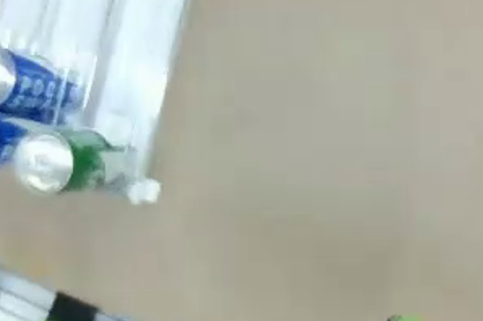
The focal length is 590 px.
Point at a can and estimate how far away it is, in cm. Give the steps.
Position in the image: (64, 161)
Edge pixels: (67, 130), (72, 189)
Apparent span = √((72 − 67)² + (189 − 130)²) = 59 px
True span ≈ 4.6 cm
Depth = focal length × true span / apparent span = 590 × 4.6 / 59 = 46.0 cm
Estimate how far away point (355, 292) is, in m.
0.527
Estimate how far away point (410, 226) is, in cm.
51.5
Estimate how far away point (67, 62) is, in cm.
57.8
